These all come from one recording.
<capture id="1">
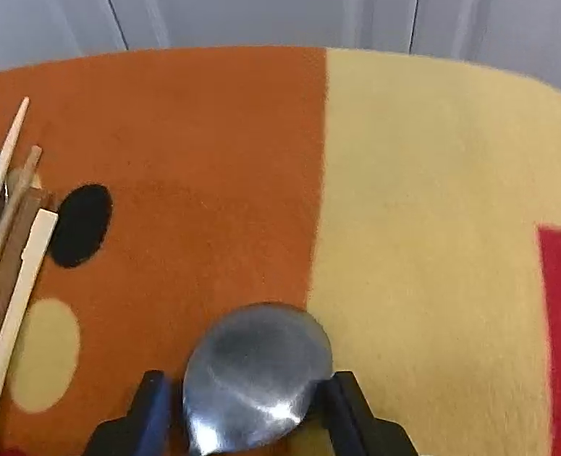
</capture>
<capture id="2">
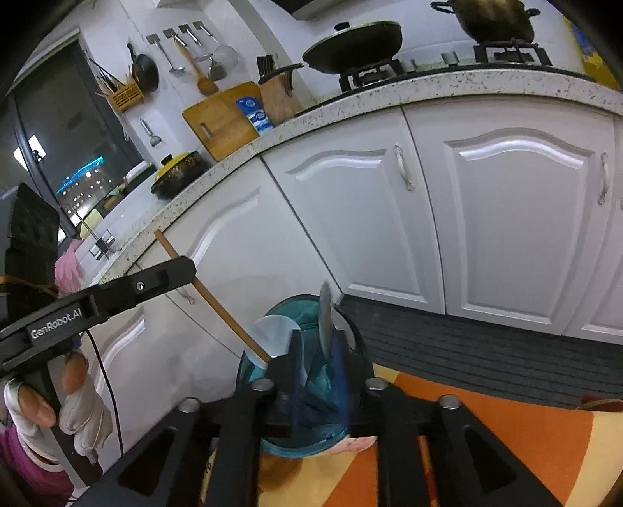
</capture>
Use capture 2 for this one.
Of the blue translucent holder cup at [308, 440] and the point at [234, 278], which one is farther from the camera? It's the point at [234, 278].
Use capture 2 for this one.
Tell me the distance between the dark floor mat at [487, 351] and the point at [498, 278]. I'd say 27.4 cm.
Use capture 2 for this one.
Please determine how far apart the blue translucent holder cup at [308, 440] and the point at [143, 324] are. roughly 53.6 cm
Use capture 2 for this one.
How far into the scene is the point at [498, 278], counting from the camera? About 49.0 cm from the camera.
